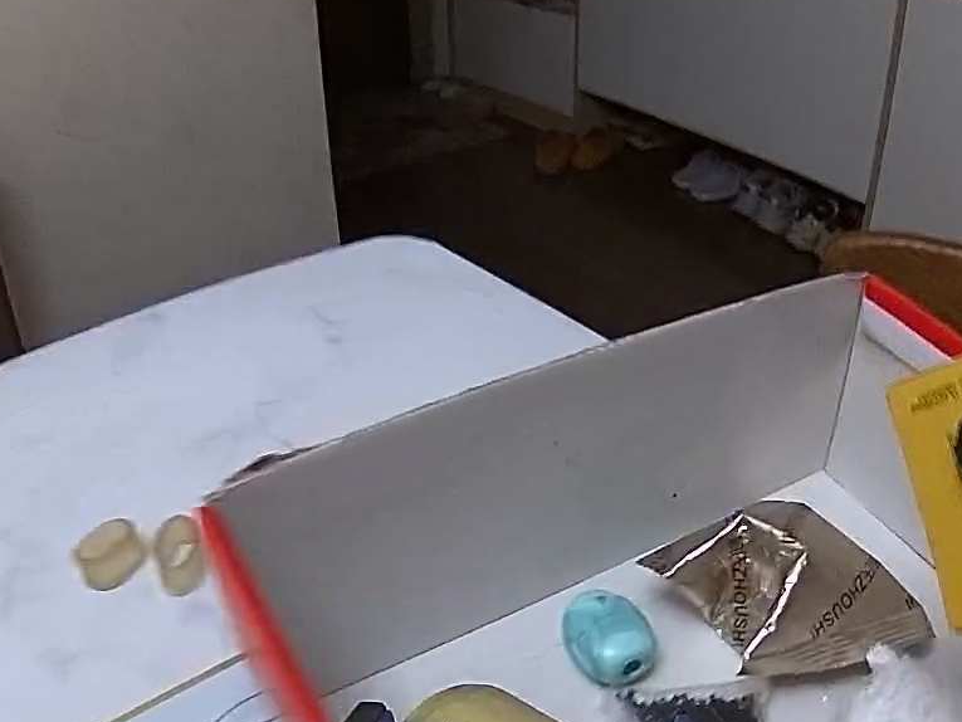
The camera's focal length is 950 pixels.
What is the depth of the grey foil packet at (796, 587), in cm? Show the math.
Actual span ~ 6.1 cm
Endpoints: (734, 647), (849, 538)
Span in pixels = sqrt((849 - 734)**2 + (647 - 538)**2) = 158 px
Distance from the camera = focal length * actual span / span in pixels = 950 * 6.1 / 158 = 36.7 cm
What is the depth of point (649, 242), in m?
2.242
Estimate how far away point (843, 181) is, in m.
2.012
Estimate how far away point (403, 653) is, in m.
0.353
